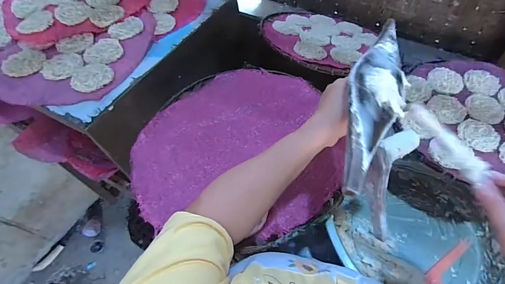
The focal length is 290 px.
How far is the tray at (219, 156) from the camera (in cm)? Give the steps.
Endpoints: (131, 160), (344, 160)
Physical size ≈ 40.4 cm
Apparent size = 344 − 131 = 213 px
Depth = focal length × physical size / apparent size = 290 × 40.4 / 213 = 55.0 cm
